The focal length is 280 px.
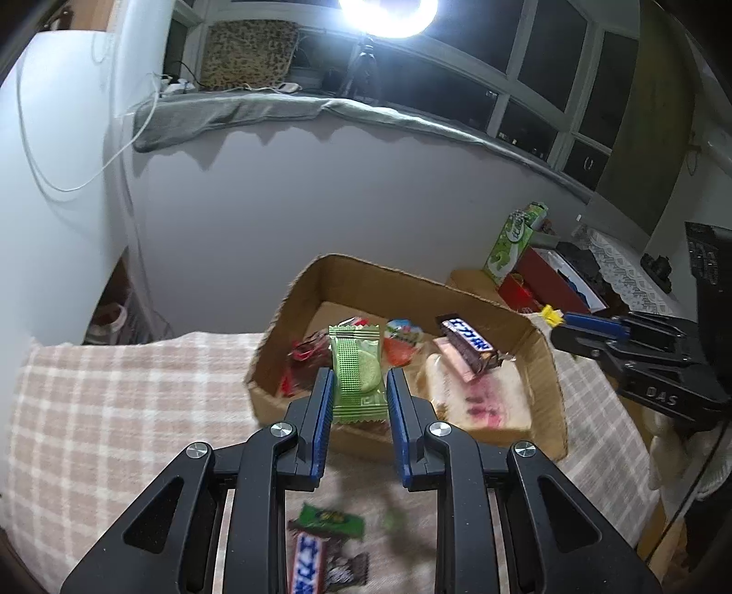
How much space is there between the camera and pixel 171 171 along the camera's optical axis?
0.45m

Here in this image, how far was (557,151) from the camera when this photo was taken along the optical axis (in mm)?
1484

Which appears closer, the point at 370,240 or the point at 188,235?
the point at 188,235

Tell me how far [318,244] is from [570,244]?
1.03m

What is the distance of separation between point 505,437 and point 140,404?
0.32 metres

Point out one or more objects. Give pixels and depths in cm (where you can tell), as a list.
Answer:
- green wrapped snack (357,373): 12.2 cm
- open cardboard box (412,285): 28.8 cm
- chocolate bar (467,345): 24.0 cm
- bread pack (481,398): 21.5 cm
- green packet (330,519): 15.2 cm
- plaid-covered table (115,411)

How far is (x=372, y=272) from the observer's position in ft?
0.94

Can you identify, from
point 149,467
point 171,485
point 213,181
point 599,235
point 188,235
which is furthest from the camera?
point 599,235

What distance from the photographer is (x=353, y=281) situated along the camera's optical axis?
29.6 cm

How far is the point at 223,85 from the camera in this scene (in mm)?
749

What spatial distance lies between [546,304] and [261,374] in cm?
83.5

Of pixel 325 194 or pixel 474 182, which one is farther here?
pixel 474 182

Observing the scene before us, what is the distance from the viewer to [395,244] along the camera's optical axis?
773 mm

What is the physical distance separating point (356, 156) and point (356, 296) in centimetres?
41.3

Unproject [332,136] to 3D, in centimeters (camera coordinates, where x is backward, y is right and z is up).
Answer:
(-51.9, -5.9, 35.5)

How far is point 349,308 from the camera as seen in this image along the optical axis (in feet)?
1.03

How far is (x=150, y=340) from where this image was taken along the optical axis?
0.70m

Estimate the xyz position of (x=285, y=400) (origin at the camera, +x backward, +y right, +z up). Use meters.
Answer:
(-0.220, -0.063, -0.081)
